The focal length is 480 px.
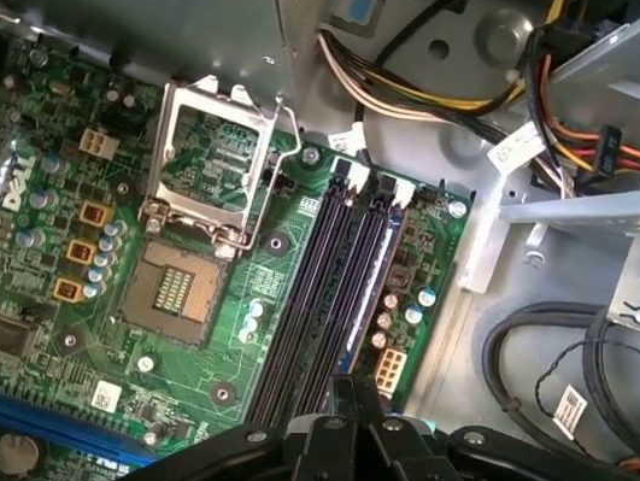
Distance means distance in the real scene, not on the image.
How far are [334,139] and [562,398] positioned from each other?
16.8cm

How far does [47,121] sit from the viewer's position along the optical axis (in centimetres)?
21.8

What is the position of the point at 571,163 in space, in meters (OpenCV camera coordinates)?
(0.110, -0.034, 0.206)

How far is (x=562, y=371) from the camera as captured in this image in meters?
0.240

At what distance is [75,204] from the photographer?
0.219 m

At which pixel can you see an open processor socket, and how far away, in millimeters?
[181,291], 221 millimeters

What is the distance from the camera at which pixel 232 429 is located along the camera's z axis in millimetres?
105

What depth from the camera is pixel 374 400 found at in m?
0.131

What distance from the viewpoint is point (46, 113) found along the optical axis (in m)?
0.218

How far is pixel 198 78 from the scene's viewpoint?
210 millimetres

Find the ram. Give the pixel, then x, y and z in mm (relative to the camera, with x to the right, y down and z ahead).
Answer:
[377, 273], at (25, 14, 209)

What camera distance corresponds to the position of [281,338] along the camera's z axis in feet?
0.714

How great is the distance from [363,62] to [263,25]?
93 mm

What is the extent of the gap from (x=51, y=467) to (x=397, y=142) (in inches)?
8.89

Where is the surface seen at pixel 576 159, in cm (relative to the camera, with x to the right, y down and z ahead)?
(10.7, -3.4, 19.7)

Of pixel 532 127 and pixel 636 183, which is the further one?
pixel 636 183

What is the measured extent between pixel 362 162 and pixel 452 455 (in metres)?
0.140

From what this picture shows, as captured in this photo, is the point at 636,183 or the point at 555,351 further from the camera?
the point at 555,351

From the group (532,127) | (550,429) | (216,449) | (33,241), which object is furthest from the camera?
(550,429)
